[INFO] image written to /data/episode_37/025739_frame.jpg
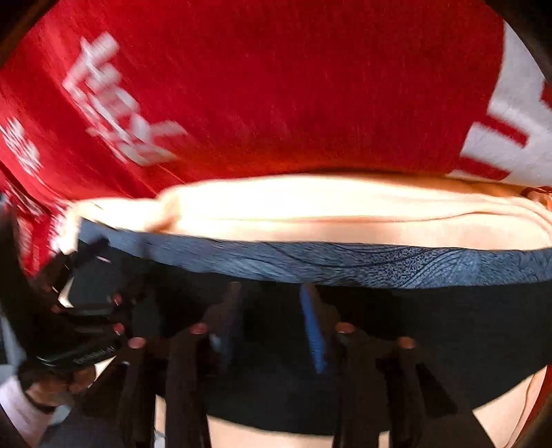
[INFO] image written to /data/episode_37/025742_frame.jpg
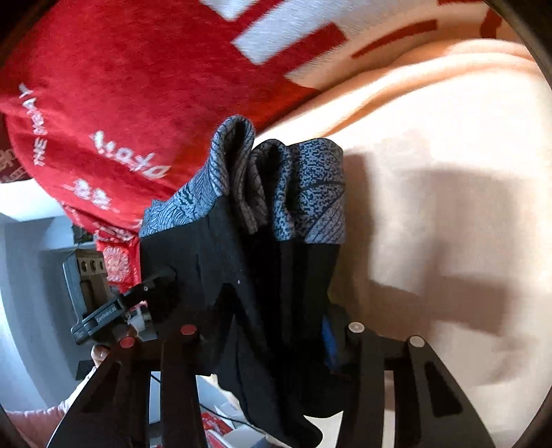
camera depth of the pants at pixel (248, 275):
9.1 cm
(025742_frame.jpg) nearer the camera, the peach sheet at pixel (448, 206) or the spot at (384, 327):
the peach sheet at pixel (448, 206)
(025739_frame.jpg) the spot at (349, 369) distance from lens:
6.1 cm
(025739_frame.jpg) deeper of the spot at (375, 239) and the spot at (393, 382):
the spot at (375, 239)
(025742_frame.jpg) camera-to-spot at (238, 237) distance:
8.9 cm
